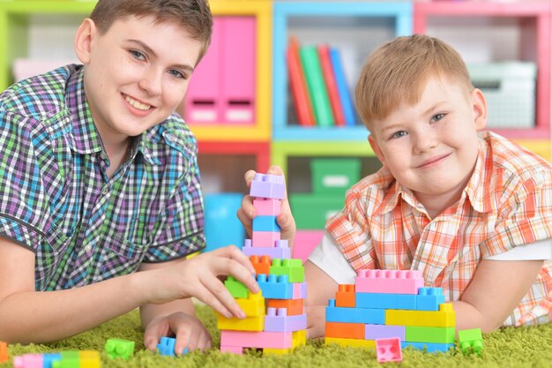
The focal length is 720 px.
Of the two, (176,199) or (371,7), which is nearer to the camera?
(176,199)

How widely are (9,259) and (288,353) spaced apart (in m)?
0.43

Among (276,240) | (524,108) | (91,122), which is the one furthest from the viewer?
(524,108)

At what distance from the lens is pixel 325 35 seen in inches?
110

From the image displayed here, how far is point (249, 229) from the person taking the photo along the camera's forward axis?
1.04m

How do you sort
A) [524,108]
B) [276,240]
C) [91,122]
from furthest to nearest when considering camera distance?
[524,108], [91,122], [276,240]

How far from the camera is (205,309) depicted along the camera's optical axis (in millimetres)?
1571

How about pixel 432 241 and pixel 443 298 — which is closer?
pixel 443 298

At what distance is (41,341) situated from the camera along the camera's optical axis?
1.05m

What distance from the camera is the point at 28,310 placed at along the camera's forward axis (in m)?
1.02

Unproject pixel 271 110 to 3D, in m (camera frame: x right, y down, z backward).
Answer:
(-0.02, -0.25, -2.51)

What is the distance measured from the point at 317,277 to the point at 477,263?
0.30 meters

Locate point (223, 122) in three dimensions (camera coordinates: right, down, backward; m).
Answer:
(-0.18, -0.21, -2.51)

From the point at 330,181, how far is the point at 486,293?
1.36 m

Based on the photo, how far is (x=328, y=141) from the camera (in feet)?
8.16

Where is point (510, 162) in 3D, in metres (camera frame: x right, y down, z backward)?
(0.41, -0.04, -1.27)

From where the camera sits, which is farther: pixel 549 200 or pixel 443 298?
pixel 549 200

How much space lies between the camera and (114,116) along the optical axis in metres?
1.20

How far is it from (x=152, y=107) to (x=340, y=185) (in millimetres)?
1366

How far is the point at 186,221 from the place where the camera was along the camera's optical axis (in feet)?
4.45

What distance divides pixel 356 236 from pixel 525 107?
137 cm

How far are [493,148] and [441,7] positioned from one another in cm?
131

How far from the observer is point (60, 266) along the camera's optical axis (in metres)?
1.27
